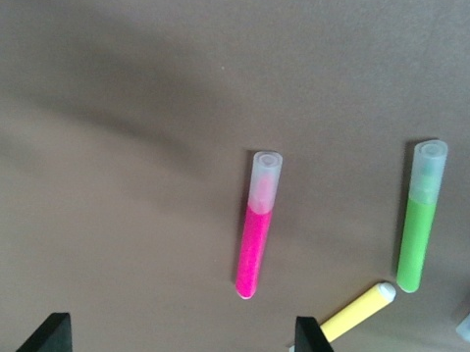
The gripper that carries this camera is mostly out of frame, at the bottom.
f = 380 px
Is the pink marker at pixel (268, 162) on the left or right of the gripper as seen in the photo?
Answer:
right
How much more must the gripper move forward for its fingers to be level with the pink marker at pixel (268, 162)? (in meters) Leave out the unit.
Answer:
0.046
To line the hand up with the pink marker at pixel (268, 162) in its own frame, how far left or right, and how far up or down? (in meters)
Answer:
0.043 right, 0.076 up
